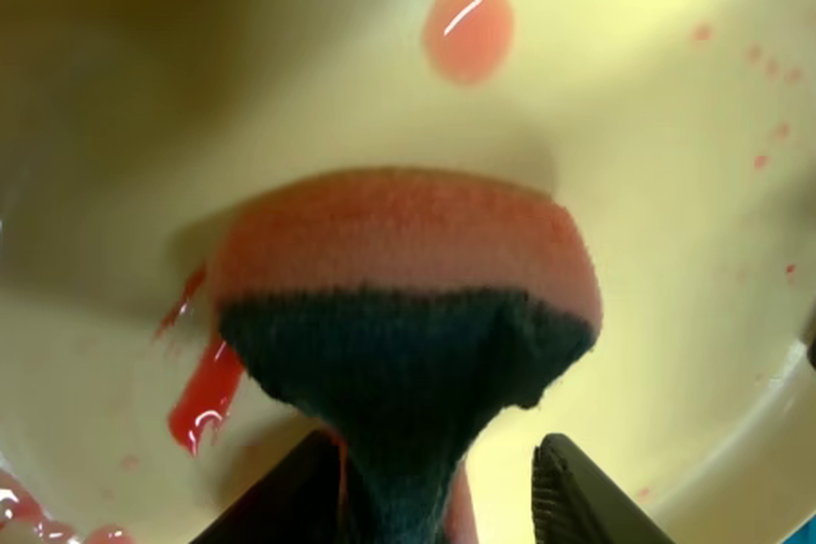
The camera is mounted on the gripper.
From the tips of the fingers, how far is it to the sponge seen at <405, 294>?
~3.2 centimetres
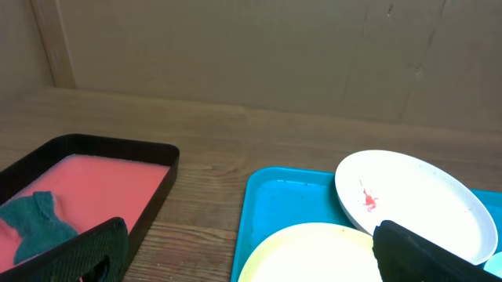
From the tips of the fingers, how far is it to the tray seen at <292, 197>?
~26.5 centimetres
